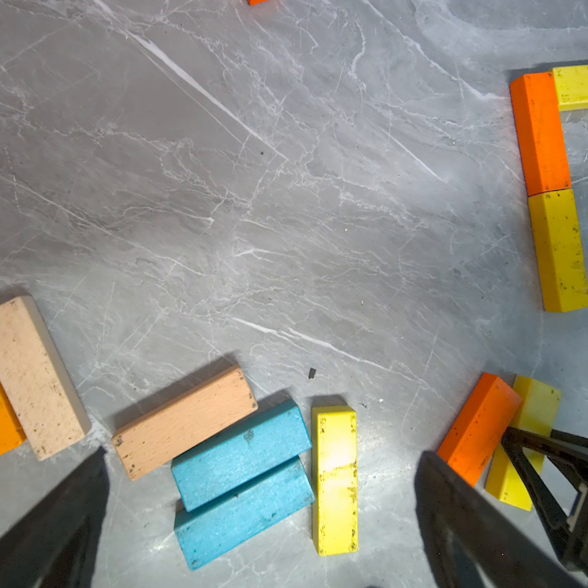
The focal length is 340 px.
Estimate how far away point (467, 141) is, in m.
0.275
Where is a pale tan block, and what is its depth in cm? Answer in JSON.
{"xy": [10, 327], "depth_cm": 20.0}
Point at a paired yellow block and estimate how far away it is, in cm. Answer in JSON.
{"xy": [553, 205], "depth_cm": 27.0}
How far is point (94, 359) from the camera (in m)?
0.221
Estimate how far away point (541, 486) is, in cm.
23.1
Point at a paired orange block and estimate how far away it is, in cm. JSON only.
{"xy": [472, 439], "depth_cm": 25.2}
